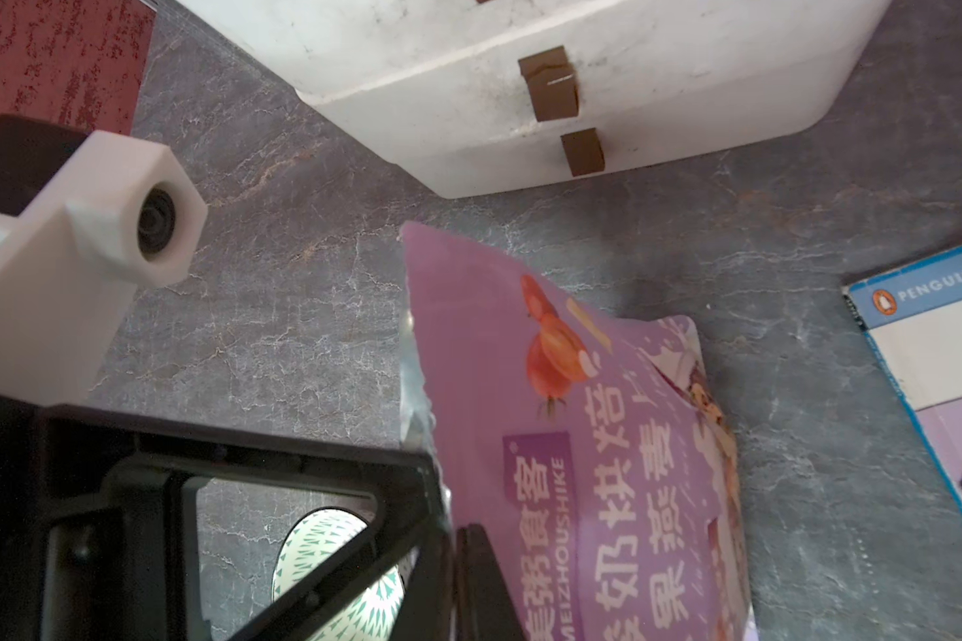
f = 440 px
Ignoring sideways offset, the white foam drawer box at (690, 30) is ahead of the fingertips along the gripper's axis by fifteen centimetres.
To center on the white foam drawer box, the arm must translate right.
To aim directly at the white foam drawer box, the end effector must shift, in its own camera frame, up.
